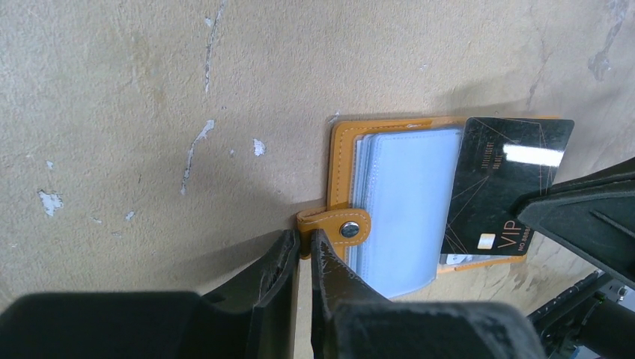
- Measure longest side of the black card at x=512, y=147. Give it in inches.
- 3.2in.
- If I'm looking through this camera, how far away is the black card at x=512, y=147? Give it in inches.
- 6.8in.
